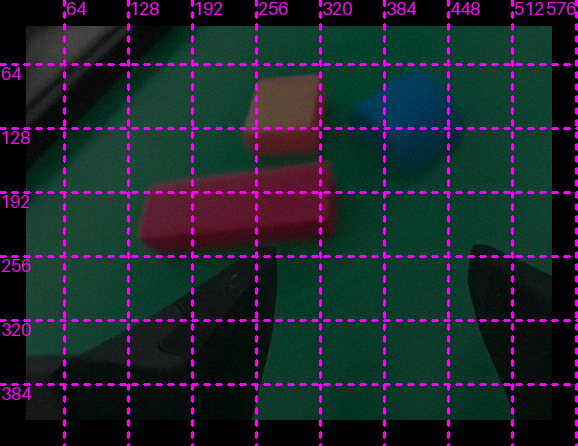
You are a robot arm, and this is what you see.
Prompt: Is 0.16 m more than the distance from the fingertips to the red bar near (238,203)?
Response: yes

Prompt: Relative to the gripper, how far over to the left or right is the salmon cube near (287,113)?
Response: 0.029 m left to line up with the salmon cube near (287,113).

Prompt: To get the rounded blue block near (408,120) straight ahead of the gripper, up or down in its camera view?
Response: It has to go up to point at the rounded blue block near (408,120).

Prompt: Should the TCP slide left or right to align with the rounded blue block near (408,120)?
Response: Right.

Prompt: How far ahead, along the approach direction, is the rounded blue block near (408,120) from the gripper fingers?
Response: About 0.067 m.

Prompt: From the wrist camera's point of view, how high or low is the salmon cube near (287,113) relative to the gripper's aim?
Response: 0.025 m up relative to the gripper axis.

